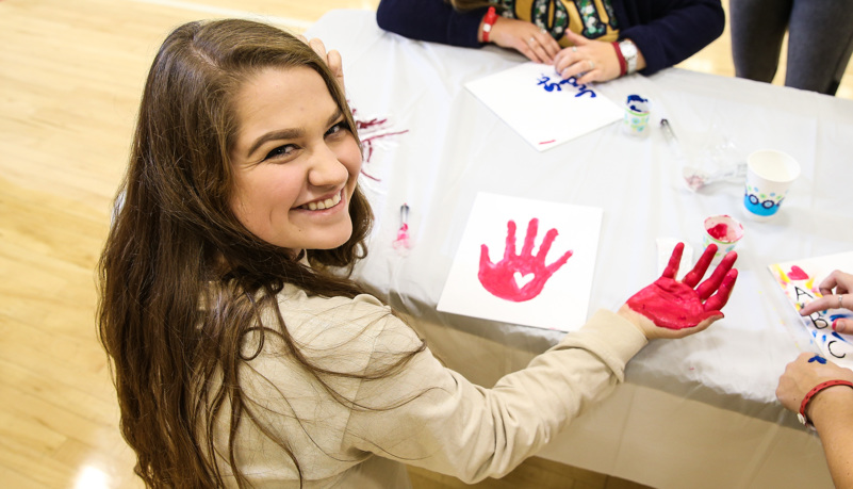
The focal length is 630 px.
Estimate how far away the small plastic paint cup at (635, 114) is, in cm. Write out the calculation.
Edge pixels: (638, 94), (635, 135)
Real size ≈ 8.4 cm
Apparent size = √((638 - 635)² + (135 - 94)²) = 41 px
Depth = focal length × real size / apparent size = 630 × 8.4 / 41 = 129.1 cm
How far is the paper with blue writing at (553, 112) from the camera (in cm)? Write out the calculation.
Edge pixels: (465, 84), (623, 117)
Real size ≈ 35.7 cm
Apparent size = √((623 - 465)² + (117 - 84)²) = 161 px
Depth = focal length × real size / apparent size = 630 × 35.7 / 161 = 139.7 cm
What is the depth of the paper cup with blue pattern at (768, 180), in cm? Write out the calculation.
Edge pixels: (769, 150), (769, 217)
Real size ≈ 12.0 cm
Apparent size = 217 - 150 = 67 px
Depth = focal length × real size / apparent size = 630 × 12.0 / 67 = 112.8 cm
